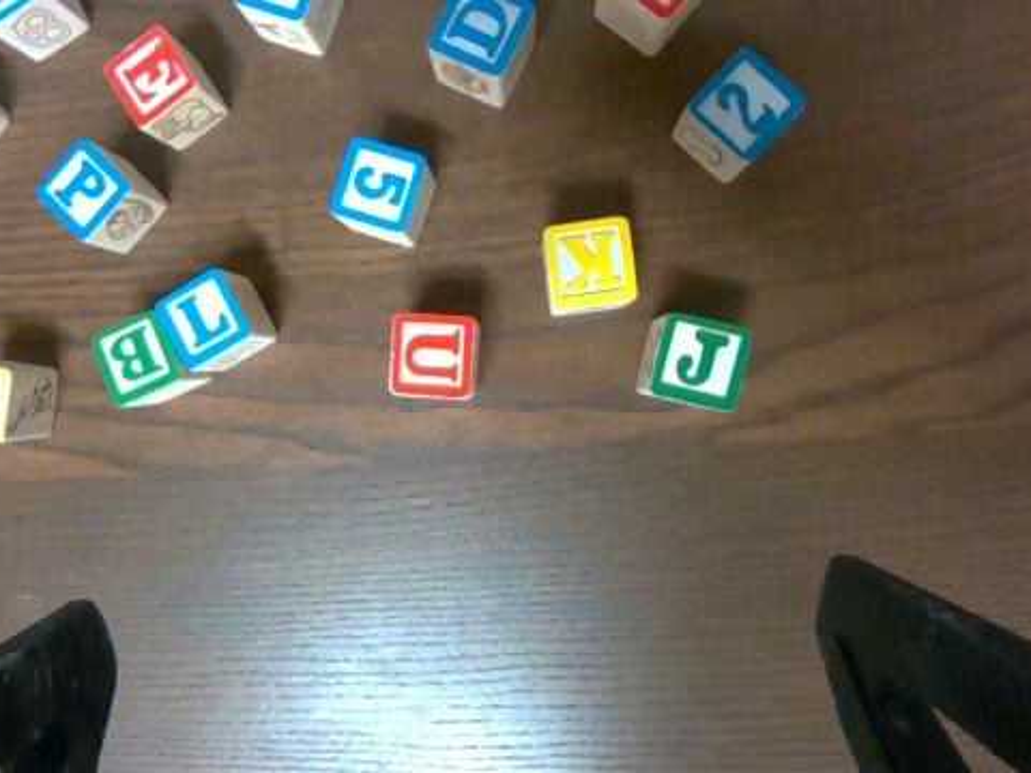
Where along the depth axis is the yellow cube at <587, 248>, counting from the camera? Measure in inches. Looks like 9.7 in.
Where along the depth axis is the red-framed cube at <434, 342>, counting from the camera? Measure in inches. Looks like 10.0 in.
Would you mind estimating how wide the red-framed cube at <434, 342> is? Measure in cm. About 3.1 cm across.
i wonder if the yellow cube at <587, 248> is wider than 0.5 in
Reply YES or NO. YES.
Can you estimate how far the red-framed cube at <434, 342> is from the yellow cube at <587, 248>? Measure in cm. My estimate is 6.4 cm.
